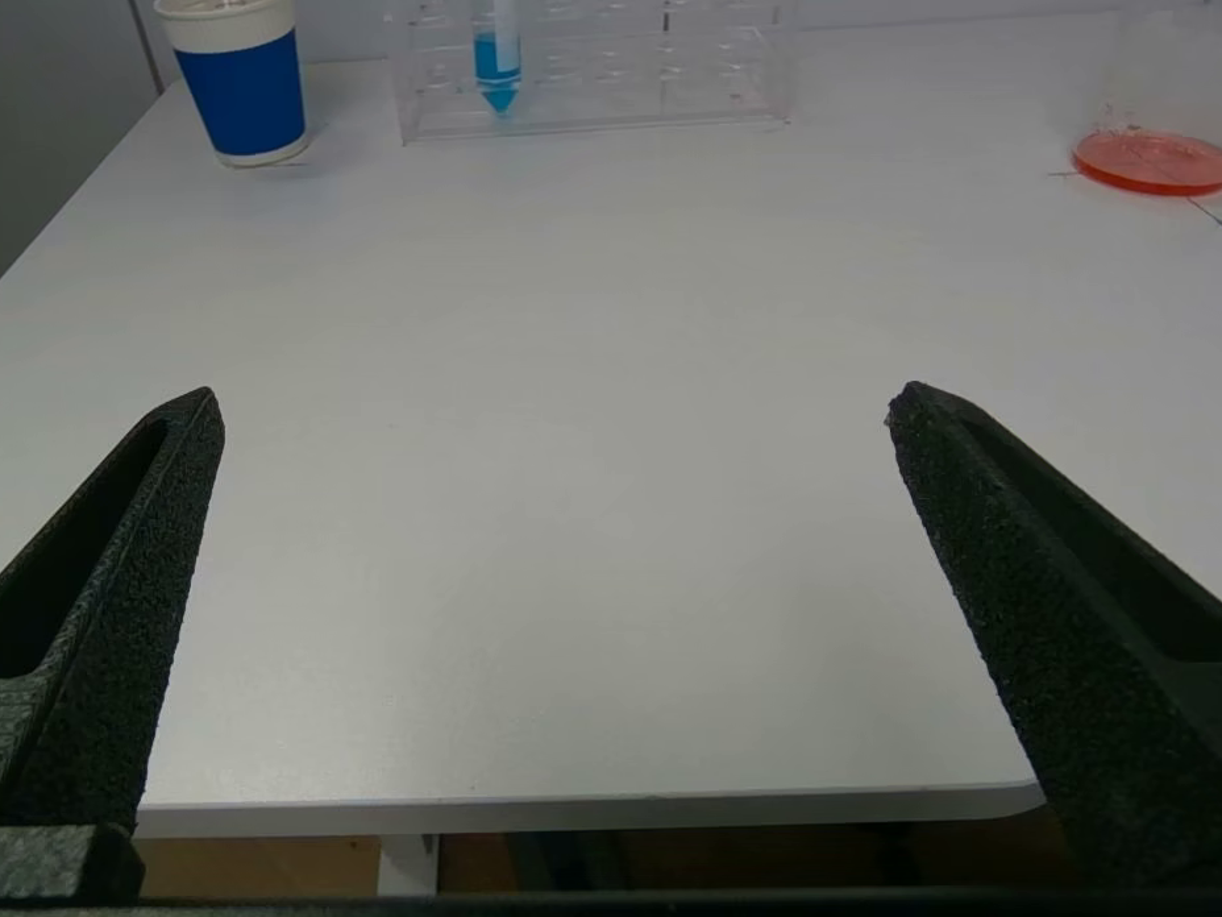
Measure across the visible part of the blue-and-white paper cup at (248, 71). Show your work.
Physical size ~ 6.4 cm
Opposite edges: (185, 79), (298, 65)
Apparent size = sqrt((298 - 185)**2 + (79 - 65)**2) = 114 px
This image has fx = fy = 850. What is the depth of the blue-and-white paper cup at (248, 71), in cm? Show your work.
Depth = focal length * physical size / apparent size = 850 * 6.4 / 114 = 47.7 cm
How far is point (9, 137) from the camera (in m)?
0.775
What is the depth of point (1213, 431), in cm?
29.0
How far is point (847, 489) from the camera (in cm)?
28.3
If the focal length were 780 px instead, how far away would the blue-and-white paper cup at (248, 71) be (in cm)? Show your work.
Depth = focal length * physical size / apparent size = 780 * 6.4 / 114 = 43.8 cm
